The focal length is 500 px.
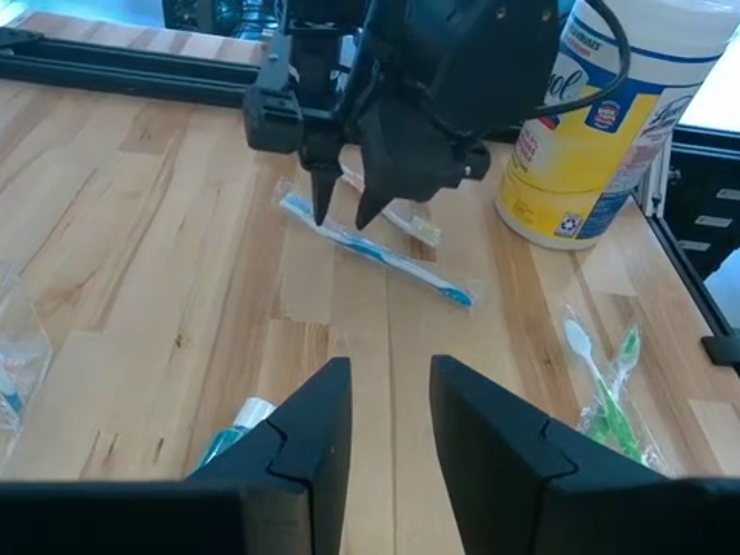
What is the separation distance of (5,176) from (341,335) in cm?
33.4

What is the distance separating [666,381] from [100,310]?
0.419 metres

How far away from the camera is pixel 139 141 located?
491 millimetres

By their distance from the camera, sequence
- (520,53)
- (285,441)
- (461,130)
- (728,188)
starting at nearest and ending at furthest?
(285,441) → (520,53) → (461,130) → (728,188)

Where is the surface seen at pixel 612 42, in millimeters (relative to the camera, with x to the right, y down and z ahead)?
(166, -161, 347)

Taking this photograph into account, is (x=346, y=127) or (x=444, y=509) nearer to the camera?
(x=444, y=509)

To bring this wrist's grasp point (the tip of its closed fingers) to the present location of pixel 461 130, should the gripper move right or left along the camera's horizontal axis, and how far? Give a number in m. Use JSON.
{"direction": "right", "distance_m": 0.041}

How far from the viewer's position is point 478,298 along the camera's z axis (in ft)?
1.351

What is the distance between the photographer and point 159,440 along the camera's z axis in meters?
0.288

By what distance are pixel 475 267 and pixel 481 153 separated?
0.105m

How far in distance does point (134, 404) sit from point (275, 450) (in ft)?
0.911

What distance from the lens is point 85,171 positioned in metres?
0.446

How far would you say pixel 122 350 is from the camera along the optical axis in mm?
325

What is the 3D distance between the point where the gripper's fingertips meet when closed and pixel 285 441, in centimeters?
4.6

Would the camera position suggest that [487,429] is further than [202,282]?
No

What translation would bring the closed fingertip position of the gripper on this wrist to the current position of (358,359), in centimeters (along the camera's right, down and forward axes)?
(-1.4, 3.8, 24.0)

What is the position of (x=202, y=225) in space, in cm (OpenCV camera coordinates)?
(-14.3, -4.4, 42.0)

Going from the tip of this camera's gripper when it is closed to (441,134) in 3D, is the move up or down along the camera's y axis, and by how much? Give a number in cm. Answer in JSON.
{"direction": "up", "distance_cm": 10.7}

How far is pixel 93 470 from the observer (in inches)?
10.61

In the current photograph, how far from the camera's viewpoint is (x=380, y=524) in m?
0.276

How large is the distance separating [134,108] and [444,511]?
49.8 cm

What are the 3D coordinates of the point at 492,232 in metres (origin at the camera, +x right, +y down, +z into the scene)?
(0.115, -0.043, 0.475)

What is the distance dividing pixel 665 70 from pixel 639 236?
0.651 ft

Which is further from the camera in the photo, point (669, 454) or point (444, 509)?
point (669, 454)

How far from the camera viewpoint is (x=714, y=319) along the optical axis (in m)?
0.435

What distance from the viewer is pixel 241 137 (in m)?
0.521

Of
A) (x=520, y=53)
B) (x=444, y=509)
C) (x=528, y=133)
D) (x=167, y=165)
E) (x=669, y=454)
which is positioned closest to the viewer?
(x=520, y=53)
